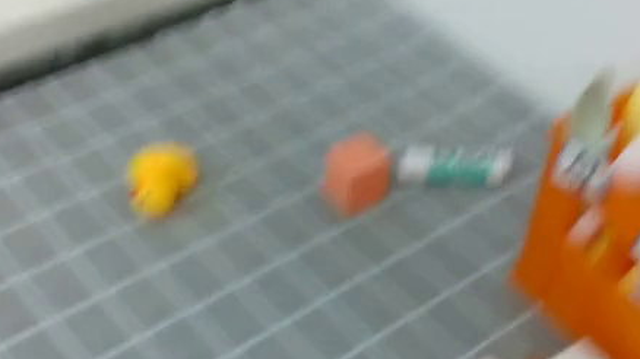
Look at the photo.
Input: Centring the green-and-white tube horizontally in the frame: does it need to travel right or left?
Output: left
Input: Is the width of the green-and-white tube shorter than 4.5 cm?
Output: yes
